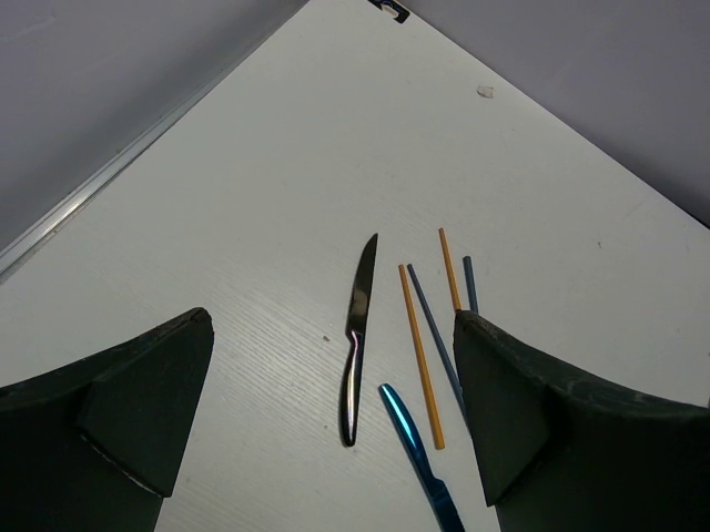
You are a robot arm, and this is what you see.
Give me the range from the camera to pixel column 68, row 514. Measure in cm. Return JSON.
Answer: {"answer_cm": 7.8}
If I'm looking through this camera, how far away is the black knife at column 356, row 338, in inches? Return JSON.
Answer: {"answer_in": 16.7}
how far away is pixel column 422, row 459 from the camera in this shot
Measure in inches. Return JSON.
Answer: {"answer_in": 15.8}
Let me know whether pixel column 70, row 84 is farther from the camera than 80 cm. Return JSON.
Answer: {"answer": false}
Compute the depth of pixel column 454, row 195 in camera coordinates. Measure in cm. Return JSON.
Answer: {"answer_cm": 53.1}
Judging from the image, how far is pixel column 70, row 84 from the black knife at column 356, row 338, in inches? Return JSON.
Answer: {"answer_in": 13.2}
